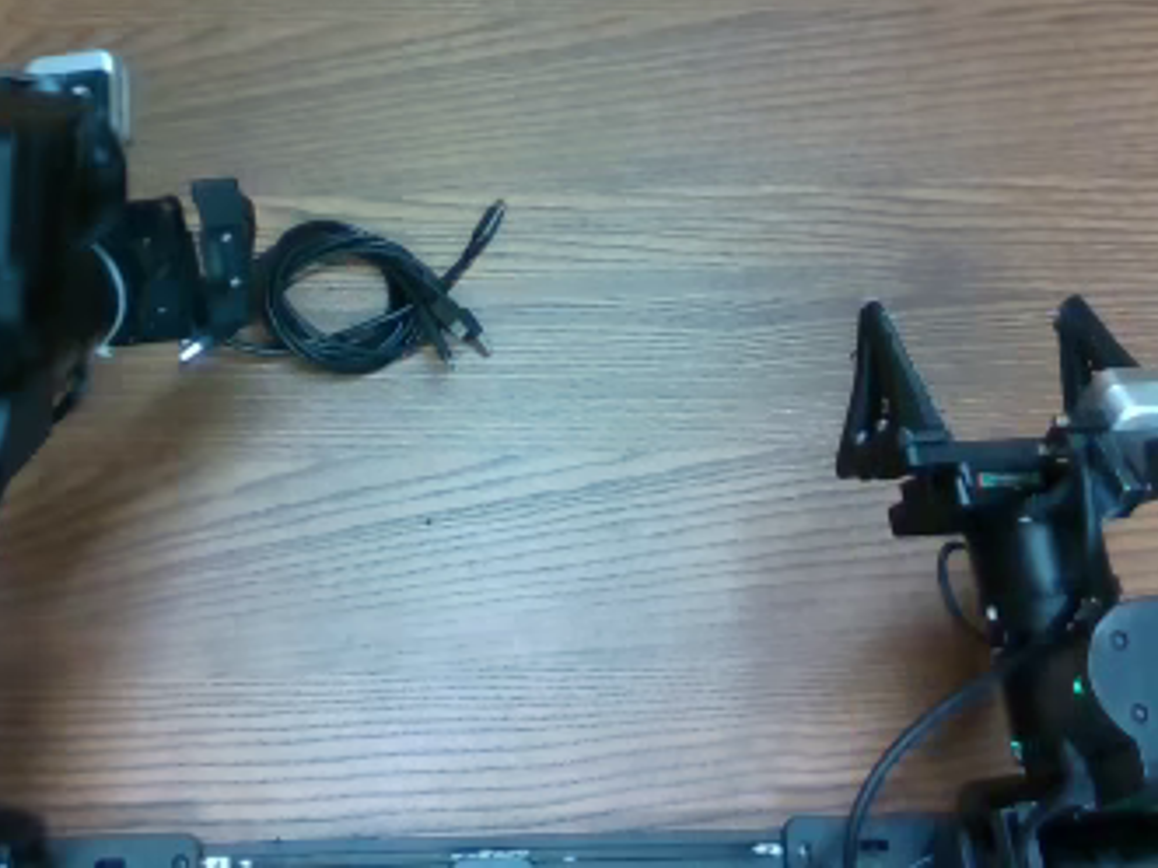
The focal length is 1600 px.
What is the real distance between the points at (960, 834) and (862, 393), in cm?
19.6
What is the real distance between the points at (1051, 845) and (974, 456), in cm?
15.6
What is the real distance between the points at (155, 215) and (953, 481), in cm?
35.7
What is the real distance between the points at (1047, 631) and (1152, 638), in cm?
8.5
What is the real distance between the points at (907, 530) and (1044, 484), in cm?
6.5
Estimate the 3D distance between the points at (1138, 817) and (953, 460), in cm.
15.8
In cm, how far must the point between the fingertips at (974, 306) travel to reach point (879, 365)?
5.6
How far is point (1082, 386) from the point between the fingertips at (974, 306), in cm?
6.5
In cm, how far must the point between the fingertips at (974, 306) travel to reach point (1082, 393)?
6.7
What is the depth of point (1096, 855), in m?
0.63
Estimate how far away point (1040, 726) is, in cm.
65.7
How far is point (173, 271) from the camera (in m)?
0.69
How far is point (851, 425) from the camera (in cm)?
73.4
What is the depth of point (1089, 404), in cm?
75.3
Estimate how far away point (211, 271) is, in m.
0.71
